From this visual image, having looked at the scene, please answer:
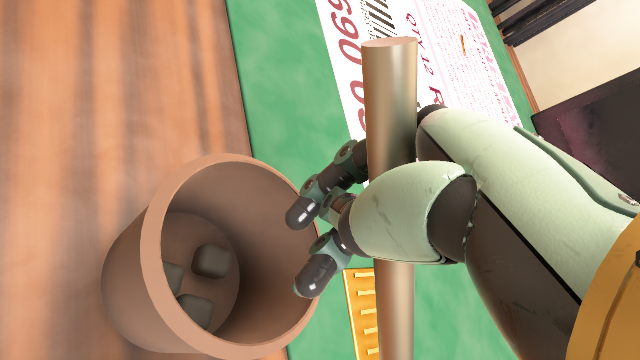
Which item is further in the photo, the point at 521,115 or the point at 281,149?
the point at 521,115

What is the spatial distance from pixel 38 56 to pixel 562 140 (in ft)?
3.98

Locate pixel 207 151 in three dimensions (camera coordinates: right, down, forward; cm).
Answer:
(-9.8, -2.5, 31.7)

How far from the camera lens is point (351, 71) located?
1.682 feet

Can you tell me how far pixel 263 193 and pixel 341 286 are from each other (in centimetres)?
15.9

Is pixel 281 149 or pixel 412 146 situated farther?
pixel 281 149

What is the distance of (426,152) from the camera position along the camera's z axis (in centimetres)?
9.8

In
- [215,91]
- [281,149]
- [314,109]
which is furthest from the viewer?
[314,109]

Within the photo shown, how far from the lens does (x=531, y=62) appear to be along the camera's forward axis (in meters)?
1.42

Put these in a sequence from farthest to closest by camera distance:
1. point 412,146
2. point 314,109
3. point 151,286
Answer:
1. point 314,109
2. point 151,286
3. point 412,146

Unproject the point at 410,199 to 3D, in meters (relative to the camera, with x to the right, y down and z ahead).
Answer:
(0.020, 0.004, 0.081)

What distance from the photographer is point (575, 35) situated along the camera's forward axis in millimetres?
1319

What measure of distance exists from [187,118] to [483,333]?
1.542ft

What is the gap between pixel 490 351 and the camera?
50.0 centimetres

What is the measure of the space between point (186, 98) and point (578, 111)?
1.11m

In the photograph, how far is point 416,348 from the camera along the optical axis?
1.313 ft

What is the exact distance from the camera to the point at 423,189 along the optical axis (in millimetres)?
79

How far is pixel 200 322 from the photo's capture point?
240 millimetres

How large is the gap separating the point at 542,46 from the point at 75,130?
160.2 centimetres

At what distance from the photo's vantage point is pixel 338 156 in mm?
149

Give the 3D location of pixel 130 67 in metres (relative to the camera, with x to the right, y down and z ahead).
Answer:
(-0.154, -0.091, 0.297)

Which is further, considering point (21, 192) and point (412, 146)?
point (21, 192)

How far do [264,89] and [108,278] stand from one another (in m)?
0.24
